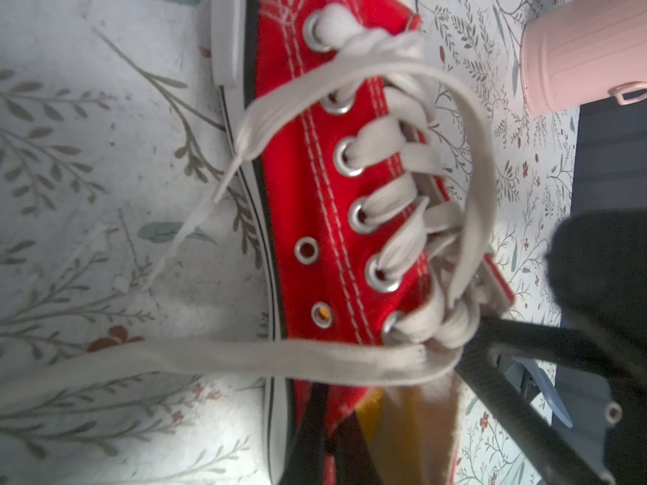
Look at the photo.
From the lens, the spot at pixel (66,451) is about 8.2cm away.
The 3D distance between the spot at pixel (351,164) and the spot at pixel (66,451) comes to 11.5cm.
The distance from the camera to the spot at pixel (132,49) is 8.6cm.
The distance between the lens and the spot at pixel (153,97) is 9.0cm.
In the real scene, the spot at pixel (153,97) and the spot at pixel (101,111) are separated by 1.6cm, point to point.
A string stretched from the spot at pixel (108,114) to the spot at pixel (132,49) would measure 2.1cm.
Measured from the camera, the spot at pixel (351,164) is 7.3cm away.
